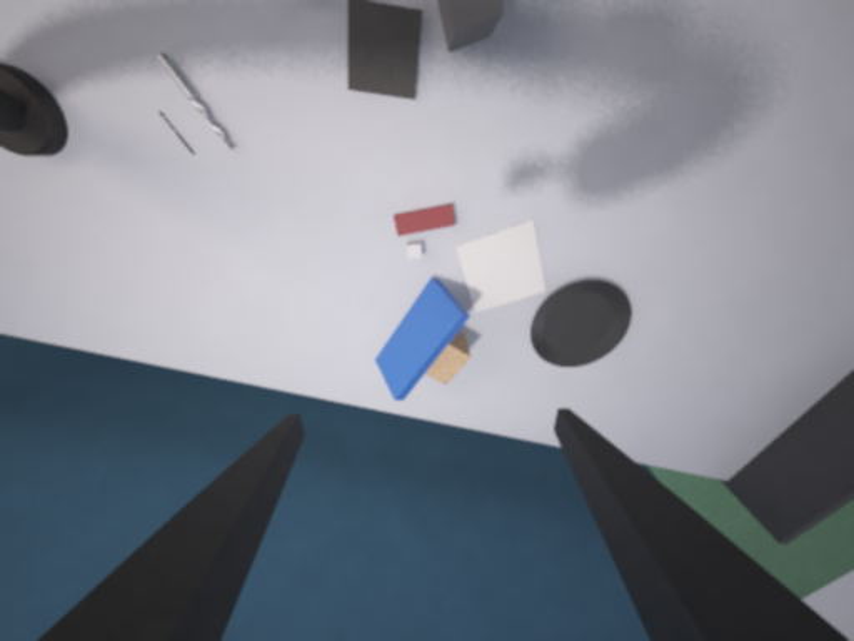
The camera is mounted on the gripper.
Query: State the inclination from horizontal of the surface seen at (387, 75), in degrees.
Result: around 0°
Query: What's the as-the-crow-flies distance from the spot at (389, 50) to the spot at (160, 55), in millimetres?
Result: around 242 millimetres
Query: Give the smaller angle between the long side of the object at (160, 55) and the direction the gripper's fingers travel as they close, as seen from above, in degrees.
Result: around 61°
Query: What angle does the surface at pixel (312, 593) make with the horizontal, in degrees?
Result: around 90°
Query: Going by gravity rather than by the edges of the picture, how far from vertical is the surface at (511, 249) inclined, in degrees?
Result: around 90°
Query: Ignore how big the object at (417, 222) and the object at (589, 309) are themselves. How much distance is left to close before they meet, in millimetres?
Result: around 177 millimetres
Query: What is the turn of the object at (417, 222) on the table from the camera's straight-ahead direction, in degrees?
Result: around 82°
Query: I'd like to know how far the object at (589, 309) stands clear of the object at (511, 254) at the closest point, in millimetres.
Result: around 11 millimetres
